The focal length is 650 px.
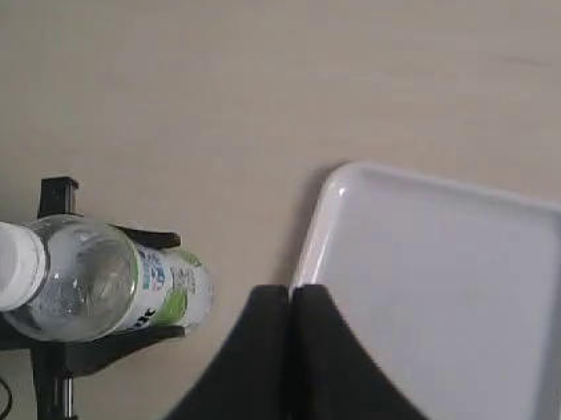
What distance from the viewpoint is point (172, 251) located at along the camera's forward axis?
0.477 m

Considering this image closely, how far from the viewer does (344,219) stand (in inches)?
20.20

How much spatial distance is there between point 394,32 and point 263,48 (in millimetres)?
119

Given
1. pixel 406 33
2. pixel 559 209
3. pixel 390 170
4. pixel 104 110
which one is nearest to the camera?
pixel 559 209

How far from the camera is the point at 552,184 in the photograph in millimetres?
483

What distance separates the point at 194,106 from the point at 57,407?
0.904 ft

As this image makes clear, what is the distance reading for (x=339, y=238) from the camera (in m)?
0.509

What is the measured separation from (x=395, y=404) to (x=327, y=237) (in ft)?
1.410

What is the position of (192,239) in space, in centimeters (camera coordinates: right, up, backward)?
(-7.2, -2.4, -54.1)

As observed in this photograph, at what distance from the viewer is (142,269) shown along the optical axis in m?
0.373

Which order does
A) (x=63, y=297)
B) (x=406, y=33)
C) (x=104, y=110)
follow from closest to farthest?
(x=63, y=297) < (x=406, y=33) < (x=104, y=110)

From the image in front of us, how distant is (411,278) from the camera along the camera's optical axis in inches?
19.10

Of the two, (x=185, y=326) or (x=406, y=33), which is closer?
(x=185, y=326)

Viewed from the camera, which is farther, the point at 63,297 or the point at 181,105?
the point at 181,105

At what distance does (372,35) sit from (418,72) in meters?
0.057

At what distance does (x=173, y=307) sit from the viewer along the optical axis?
427 mm

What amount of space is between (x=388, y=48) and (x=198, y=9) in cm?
19.5

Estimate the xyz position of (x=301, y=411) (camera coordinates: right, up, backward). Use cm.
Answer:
(0.3, -2.9, -9.8)

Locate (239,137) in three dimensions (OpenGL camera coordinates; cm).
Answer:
(-3.5, 6.3, -56.4)

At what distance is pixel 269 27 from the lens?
23.60 inches

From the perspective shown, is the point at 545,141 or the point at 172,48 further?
the point at 172,48

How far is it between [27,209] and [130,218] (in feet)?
0.337

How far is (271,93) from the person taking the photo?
57.3 centimetres
